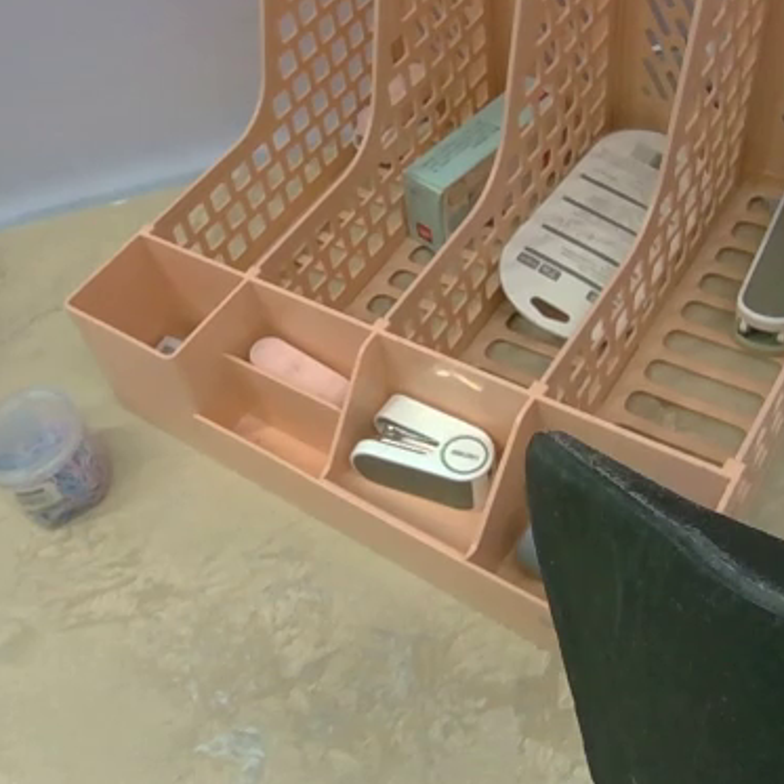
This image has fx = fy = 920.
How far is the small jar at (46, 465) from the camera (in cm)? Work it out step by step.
Physical span ≈ 7.2 cm
Edges: (6, 400), (75, 513)
Apparent span = √((75 - 6)² + (513 - 400)²) = 132 px
Depth = focal length × physical span / apparent span = 920 × 7.2 / 132 = 50.2 cm
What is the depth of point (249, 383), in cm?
47.2
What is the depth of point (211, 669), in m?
0.43
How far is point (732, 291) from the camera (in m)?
0.49
